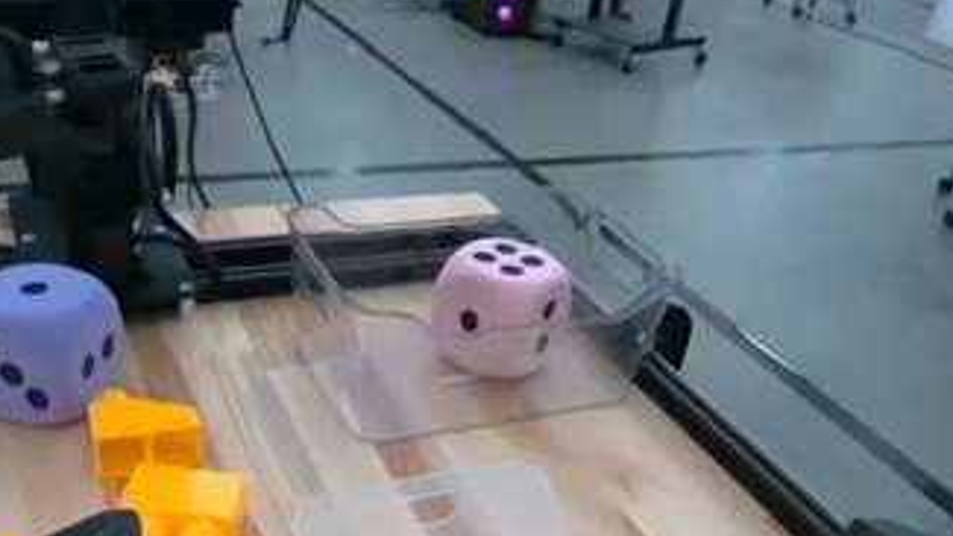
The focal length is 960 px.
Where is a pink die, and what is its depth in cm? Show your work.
Location: (502, 288)
Endpoints: (438, 276), (553, 334)
Apparent size = sqrt((553 - 438)^2 + (334 - 276)^2) = 129 px
Real size ≈ 9.4 cm
Distance from the camera = focal length * real size / apparent size = 960 * 9.4 / 129 = 70.0 cm
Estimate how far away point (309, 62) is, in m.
4.609
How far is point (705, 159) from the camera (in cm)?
398.7
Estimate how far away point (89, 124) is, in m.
0.507
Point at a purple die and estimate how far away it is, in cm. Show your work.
Location: (39, 314)
Endpoints: (38, 265), (38, 423)
Apparent size = 423 - 265 = 158 px
Real size ≈ 10.2 cm
Distance from the camera = focal length * real size / apparent size = 960 * 10.2 / 158 = 62.0 cm
